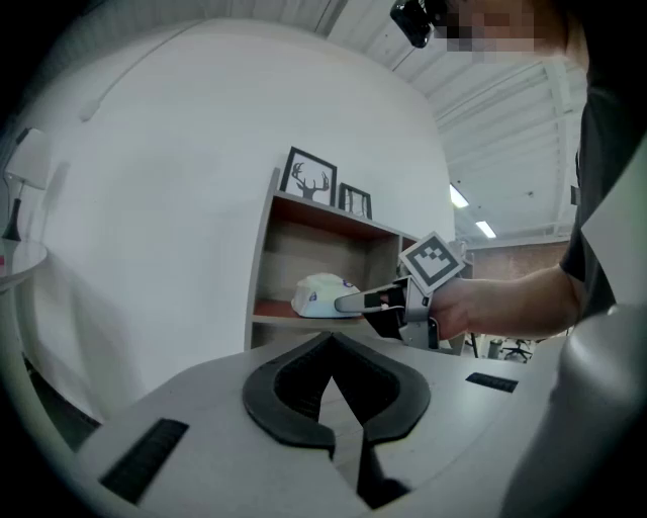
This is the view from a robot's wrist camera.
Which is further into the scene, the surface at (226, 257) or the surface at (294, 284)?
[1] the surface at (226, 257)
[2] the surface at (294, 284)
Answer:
[2] the surface at (294, 284)
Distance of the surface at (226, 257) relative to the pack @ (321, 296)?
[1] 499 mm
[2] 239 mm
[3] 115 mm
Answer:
[2] 239 mm
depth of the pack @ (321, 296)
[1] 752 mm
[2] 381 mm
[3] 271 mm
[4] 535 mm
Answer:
[3] 271 mm
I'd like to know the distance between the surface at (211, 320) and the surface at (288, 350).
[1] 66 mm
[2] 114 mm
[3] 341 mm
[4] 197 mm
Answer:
[3] 341 mm
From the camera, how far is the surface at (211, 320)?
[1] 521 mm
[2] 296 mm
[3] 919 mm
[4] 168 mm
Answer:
[2] 296 mm
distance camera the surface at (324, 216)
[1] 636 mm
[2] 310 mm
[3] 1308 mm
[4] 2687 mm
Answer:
[2] 310 mm
